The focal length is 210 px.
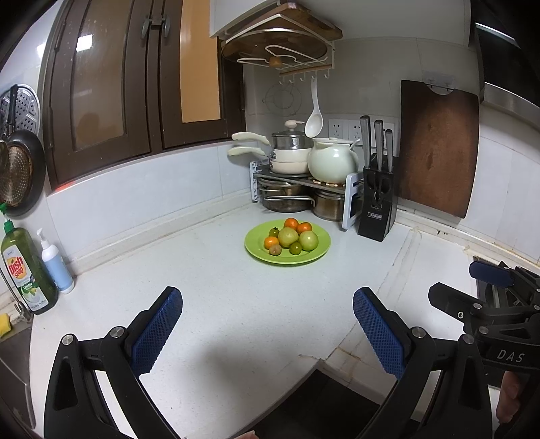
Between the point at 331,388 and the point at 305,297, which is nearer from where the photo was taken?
the point at 331,388

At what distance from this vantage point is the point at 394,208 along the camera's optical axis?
52.5 centimetres

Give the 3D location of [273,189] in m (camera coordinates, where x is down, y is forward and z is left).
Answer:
(-0.131, 0.693, -0.019)

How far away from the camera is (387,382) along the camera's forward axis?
0.192 meters

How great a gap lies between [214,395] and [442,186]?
0.728 meters

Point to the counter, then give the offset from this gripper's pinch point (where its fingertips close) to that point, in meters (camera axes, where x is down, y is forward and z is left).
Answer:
(219, 304), offset (0.105, 0.230, 0.088)

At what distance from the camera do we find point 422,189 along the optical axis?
0.503 m

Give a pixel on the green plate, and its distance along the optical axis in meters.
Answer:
(257, 252), 0.483 meters

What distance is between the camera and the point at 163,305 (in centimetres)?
8.7

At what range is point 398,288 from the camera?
0.355 metres

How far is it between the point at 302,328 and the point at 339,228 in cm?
38.3

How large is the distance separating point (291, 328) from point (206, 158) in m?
0.573

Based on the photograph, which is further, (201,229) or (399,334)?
(201,229)

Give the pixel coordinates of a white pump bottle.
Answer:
(56,262)

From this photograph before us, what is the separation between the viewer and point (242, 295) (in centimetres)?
38.1

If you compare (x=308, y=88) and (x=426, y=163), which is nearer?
(x=426, y=163)

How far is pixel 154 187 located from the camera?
552 millimetres

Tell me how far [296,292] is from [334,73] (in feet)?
2.401

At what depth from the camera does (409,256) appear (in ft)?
1.467

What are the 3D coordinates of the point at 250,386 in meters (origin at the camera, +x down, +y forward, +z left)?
(0.209, 0.218, 0.022)
